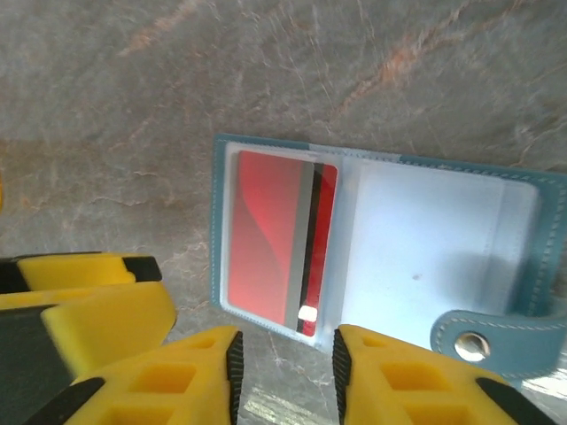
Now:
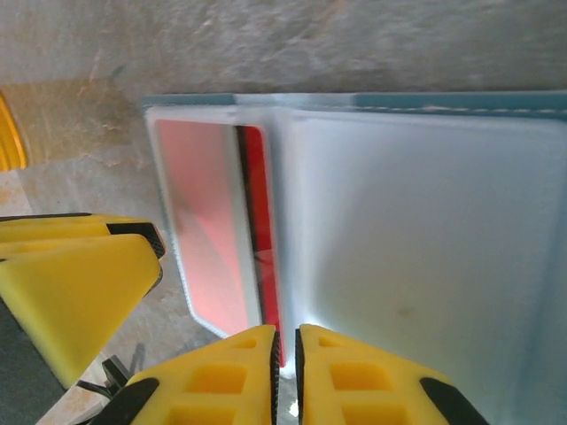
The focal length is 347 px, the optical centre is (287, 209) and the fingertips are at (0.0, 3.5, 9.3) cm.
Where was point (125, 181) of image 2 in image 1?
[146, 216]
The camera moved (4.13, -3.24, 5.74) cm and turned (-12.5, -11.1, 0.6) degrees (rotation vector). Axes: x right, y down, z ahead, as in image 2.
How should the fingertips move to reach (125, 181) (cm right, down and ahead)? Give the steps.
In image 1: (146, 216)
Lens distortion: small
Corrected for the turn = (146, 216) rotated by (12.5, 11.1, -0.6) degrees = (218, 142)
Parallax in x = 218 - 125 = 93 px
Pixels from centre = 218 - 287 = -69 px
Depth = (focal length × move right - pixels from centre × move ahead) / parallax = (347 × 4.13 - (-69) × 5.74) / 93 = (1433.11 - (-396.06)) / 93 = 1829.17 / 93 = 19.7 cm
Right of the camera = (x - centre x) × depth / focal length = (125 - 287) × 19.7 / 347 = -9.2 cm
Down from the camera = (y - centre y) × depth / focal length = (181 - 209) × 19.7 / 347 = -1.6 cm
Offset = (right, down, depth) - fingertips = (-9.2, -1.6, 19.7) - (0.0, 3.5, 9.3) = (-9.2, -5.1, 10.4) cm
If I closed now, would that point be between the fingertips? no
